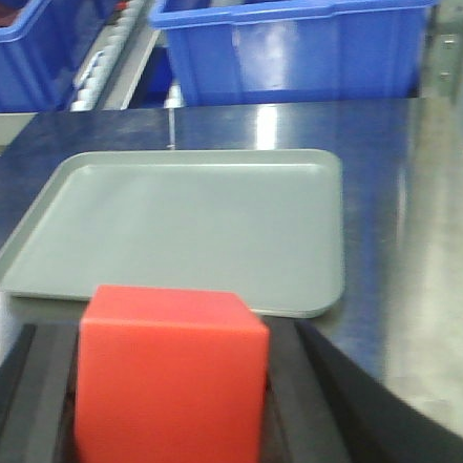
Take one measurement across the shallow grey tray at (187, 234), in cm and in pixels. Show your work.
Actual size: about 34.6 cm
Opposite edges: (9, 238), (343, 232)
Apparent size = sqrt((343 - 9)^2 + (238 - 232)^2) = 334 px
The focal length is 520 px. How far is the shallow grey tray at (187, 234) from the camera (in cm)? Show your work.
Distance from the camera = focal length * actual size / apparent size = 520 * 34.6 / 334 = 53.9 cm
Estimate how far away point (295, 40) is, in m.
0.66
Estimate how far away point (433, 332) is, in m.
0.40
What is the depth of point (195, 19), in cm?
65.9
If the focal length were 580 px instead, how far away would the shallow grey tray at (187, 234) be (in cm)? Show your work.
Distance from the camera = focal length * actual size / apparent size = 580 * 34.6 / 334 = 60.1 cm
